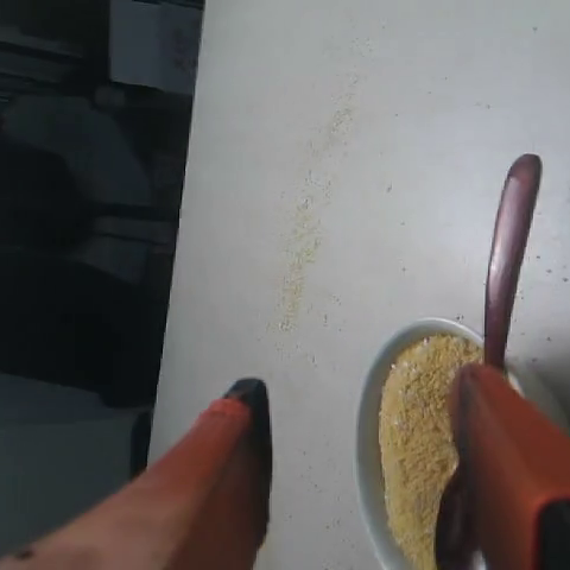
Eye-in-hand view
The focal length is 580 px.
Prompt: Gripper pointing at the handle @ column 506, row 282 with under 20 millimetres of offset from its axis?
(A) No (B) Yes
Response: (A)

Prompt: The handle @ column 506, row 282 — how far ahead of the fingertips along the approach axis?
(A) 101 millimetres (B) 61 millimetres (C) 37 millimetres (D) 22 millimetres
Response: (A)

